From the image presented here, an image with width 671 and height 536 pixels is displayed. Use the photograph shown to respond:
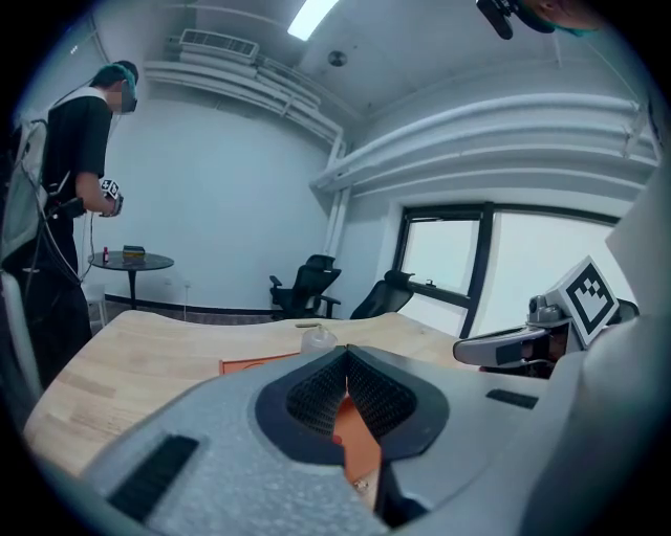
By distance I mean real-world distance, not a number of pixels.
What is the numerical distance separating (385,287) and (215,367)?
139.6 centimetres

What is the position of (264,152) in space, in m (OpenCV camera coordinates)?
(-0.972, -1.518, 1.675)

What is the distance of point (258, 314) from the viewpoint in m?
2.004

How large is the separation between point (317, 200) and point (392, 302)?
179.2 centimetres

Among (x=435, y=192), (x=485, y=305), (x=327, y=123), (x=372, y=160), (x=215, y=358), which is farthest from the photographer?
(x=327, y=123)

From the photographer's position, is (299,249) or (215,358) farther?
(299,249)

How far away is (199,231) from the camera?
1448mm

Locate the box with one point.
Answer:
[258,362]

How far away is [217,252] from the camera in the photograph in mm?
1608

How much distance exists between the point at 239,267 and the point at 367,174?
1.864m

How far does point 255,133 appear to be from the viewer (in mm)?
1541

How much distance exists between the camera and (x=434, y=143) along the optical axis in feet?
2.890

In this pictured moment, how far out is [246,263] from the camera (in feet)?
6.016

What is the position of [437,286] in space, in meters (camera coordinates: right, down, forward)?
(0.964, 0.173, 1.413)

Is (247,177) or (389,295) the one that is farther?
(247,177)

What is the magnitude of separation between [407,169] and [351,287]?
1.423 meters

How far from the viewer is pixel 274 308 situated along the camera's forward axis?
212.3 cm

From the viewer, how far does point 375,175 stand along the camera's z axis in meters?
1.560
